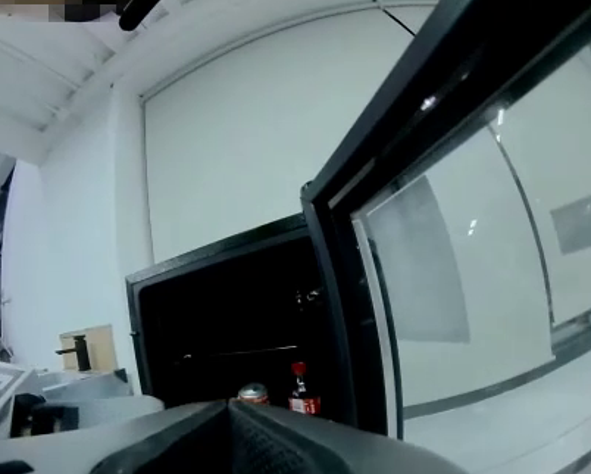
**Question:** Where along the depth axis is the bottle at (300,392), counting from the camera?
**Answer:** 0.349 meters

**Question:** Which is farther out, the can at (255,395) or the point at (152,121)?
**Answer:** the point at (152,121)

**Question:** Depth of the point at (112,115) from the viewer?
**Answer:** 1.113 meters

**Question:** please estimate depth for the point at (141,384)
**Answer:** 0.269 meters

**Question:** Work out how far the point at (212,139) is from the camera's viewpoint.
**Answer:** 1.148 meters

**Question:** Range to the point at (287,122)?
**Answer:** 1.092 meters

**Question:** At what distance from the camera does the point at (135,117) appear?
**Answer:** 1.271 meters

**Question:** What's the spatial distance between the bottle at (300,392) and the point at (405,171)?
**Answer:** 0.380 meters

